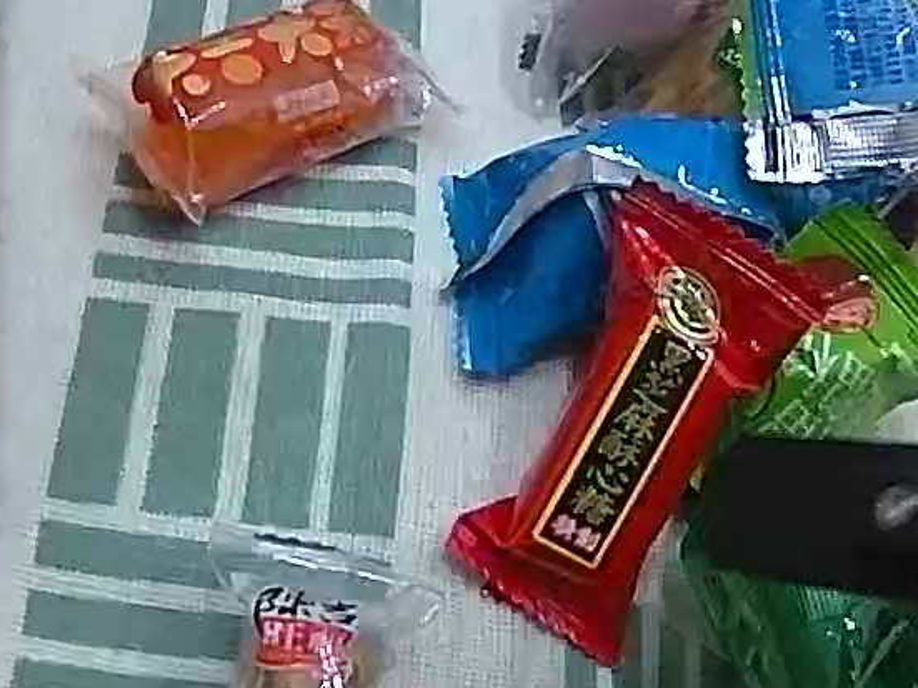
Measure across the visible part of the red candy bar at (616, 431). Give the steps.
Actual span: about 7.0 cm
Opposite edges: (513, 605), (739, 226)
Span in the image = sqrt((739 - 513)^2 + (605 - 226)^2) = 441 px
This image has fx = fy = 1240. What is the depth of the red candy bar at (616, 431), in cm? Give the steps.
Distance = focal length * actual span / span in the image = 1240 * 7.0 / 441 = 19.7 cm
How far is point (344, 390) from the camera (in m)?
0.203
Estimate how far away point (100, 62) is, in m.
0.228
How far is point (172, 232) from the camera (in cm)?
21.3
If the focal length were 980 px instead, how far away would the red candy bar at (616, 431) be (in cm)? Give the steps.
Distance = focal length * actual span / span in the image = 980 * 7.0 / 441 = 15.6 cm
